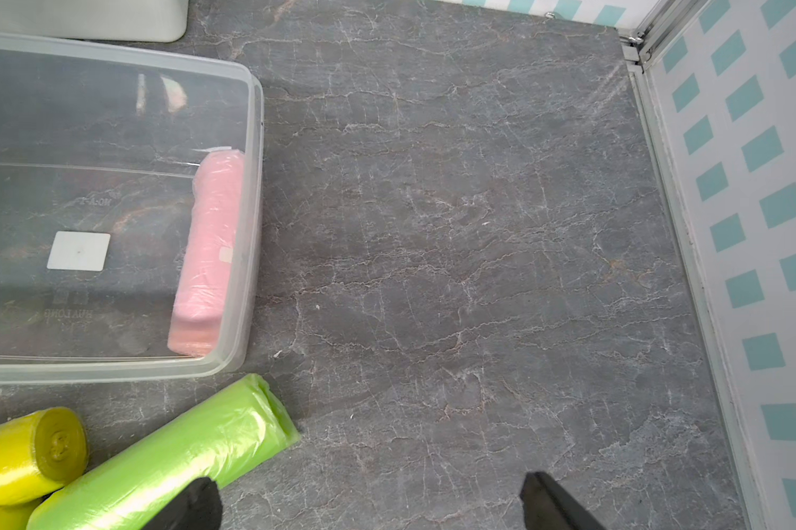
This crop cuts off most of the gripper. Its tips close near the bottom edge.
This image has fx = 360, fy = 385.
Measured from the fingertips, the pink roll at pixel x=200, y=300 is 0.193 m away.
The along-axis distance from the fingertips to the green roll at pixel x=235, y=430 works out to 0.104 m.
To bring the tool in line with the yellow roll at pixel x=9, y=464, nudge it left.
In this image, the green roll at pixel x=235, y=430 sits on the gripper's left.
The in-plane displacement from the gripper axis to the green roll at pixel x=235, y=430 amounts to 0.085 m to the left and 0.079 m down.
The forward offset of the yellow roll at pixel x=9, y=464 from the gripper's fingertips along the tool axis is 0.077 m.
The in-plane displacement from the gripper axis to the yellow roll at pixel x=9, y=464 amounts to 0.202 m to the left and 0.077 m down.
